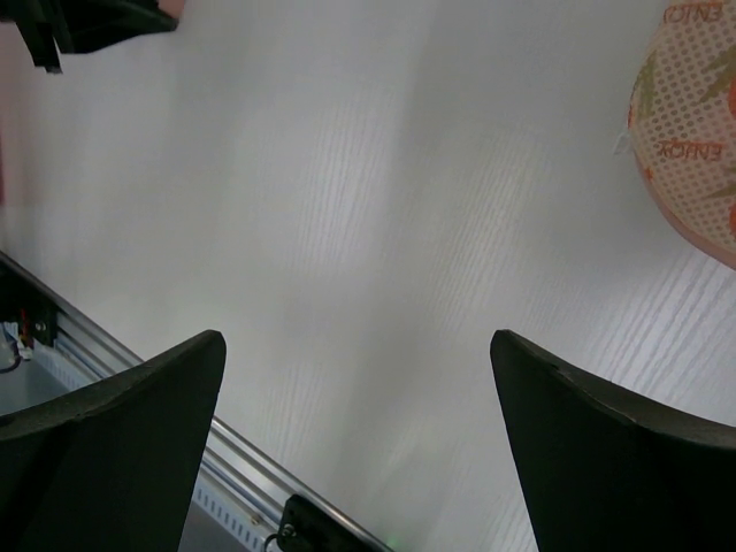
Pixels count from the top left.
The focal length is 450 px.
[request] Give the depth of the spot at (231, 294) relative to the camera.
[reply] The spot at (231, 294) sits about 16.1 inches away.
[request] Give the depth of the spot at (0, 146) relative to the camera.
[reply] The spot at (0, 146) sits about 22.4 inches away.
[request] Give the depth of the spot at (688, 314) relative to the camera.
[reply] The spot at (688, 314) sits about 9.1 inches away.
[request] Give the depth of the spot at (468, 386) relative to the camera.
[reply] The spot at (468, 386) sits about 12.1 inches away.
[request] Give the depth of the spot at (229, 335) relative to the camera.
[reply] The spot at (229, 335) sits about 16.7 inches away.
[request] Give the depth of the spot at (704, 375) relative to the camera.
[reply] The spot at (704, 375) sits about 9.2 inches away.
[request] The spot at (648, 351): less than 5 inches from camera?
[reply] No
